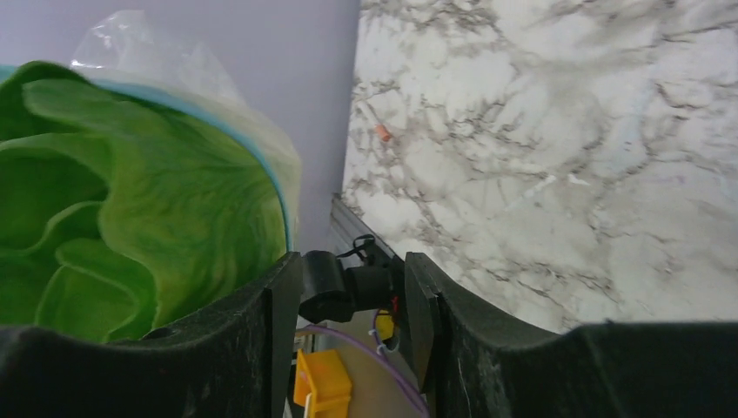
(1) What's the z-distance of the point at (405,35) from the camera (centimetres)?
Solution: 50.5
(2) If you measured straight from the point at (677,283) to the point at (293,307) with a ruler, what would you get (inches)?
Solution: 8.9
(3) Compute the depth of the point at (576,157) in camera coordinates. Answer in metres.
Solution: 0.277
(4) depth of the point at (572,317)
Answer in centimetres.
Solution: 28.4
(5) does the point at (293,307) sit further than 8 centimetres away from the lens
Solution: Yes
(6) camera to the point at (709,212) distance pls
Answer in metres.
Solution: 0.204
